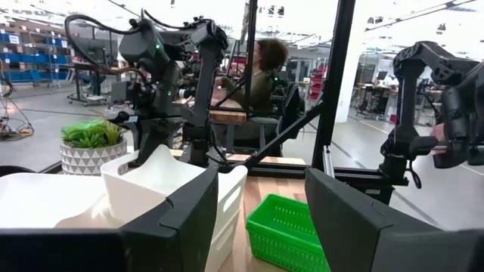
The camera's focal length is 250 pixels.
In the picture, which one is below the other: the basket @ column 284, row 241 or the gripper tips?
the basket @ column 284, row 241
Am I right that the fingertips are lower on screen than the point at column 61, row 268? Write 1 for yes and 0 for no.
0
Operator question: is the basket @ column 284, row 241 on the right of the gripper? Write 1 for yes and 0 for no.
1
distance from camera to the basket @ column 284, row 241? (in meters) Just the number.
0.376
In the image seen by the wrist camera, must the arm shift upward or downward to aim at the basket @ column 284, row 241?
down
